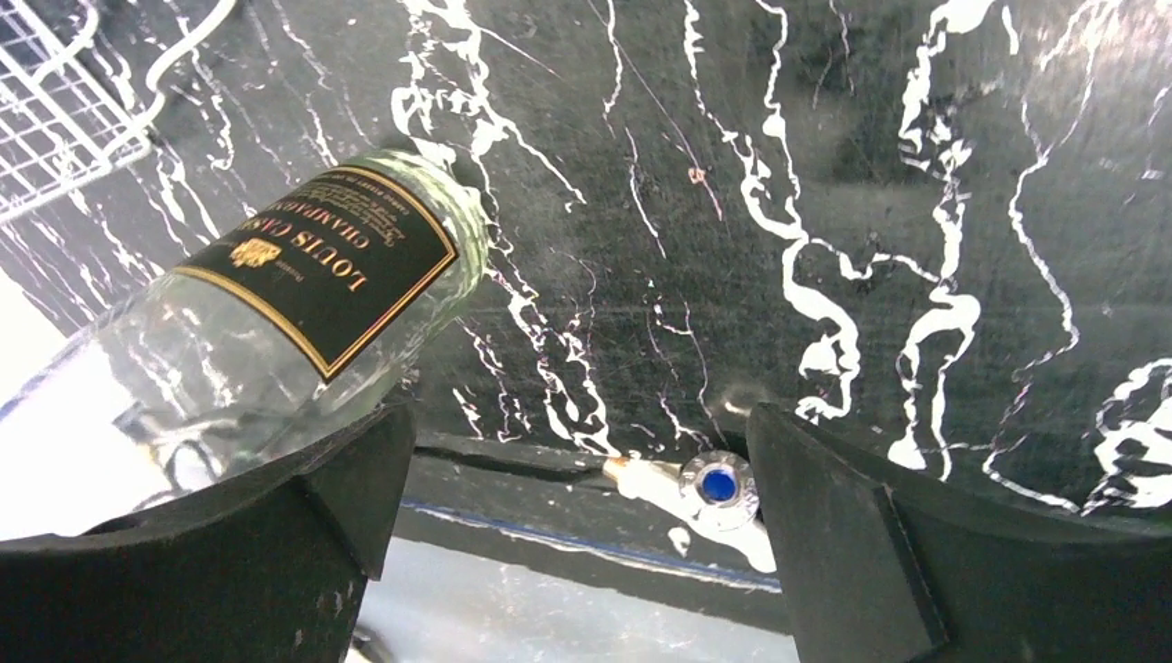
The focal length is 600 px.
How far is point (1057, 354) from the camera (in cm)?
20.2
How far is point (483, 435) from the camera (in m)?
0.390
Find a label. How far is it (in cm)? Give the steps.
Position in the image: (335, 256)
Edge pixels: (269, 206), (385, 326)
Size in pixels = √((385 − 269)² + (326 − 206)²) = 167 px
Actual size ≈ 6.0 cm
Depth = focal length × actual size / size in pixels = 600 × 6.0 / 167 = 21.6 cm
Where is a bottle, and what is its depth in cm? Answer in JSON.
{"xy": [266, 341], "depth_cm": 17.8}
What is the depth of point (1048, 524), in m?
0.074
